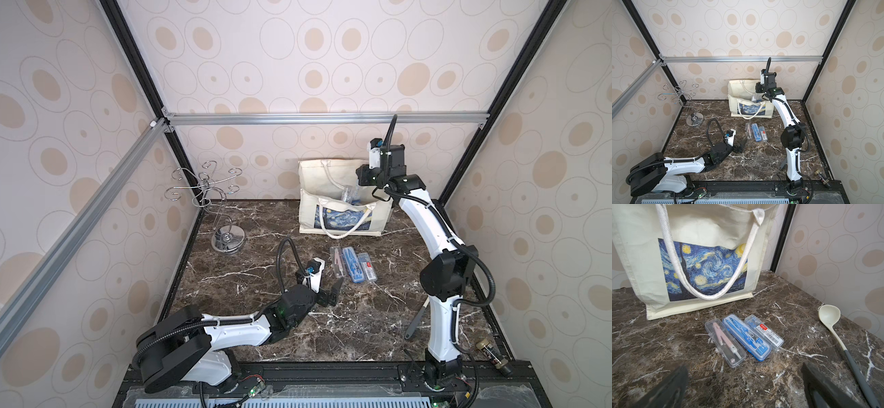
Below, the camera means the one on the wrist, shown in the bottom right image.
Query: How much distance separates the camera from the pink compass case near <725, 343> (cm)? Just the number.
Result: 28.0
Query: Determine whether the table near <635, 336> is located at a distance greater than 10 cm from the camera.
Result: yep
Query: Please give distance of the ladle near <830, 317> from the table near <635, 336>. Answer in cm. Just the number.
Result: 59.4
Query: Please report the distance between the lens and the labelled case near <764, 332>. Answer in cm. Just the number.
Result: 32.6
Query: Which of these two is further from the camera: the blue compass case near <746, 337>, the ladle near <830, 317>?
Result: ladle
